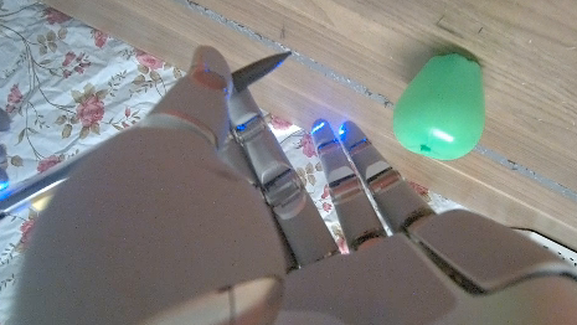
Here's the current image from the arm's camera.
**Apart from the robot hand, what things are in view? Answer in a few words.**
Green fruit-shaped object, pointed tool, floral cloth, wooden surface

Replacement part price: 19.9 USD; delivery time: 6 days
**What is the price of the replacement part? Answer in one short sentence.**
The replacement part costs 19.9 USD.

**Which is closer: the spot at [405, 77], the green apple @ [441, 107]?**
green apple @ [441, 107]

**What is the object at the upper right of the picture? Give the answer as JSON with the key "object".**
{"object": "shiny green fruit-shaped object, like a toy apple or pear"}

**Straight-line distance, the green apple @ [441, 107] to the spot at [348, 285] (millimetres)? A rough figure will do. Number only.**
178

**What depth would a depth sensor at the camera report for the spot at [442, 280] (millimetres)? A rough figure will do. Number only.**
56

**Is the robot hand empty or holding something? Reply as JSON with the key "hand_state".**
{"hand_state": "holding something"}

